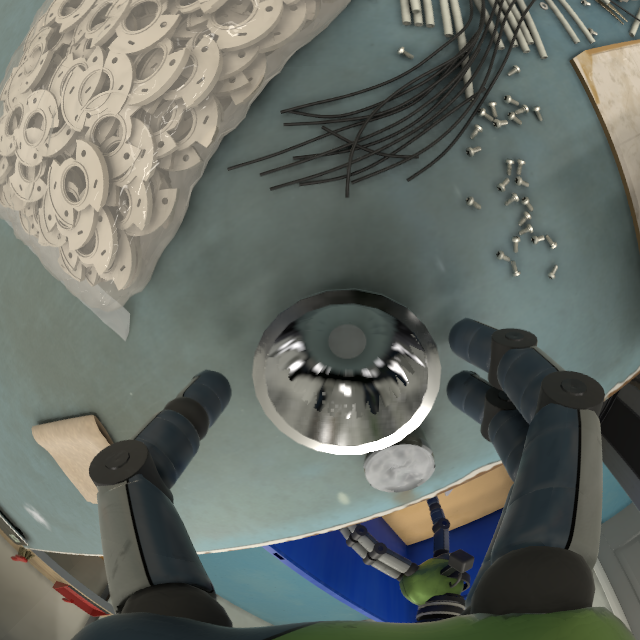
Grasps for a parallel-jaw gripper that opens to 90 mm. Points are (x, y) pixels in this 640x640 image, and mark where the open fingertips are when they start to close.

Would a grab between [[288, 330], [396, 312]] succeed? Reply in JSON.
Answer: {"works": false, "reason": "too_narrow"}

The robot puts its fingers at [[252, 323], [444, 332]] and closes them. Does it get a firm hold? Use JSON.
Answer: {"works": true}

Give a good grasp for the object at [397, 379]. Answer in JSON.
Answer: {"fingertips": [[252, 348], [442, 350]]}

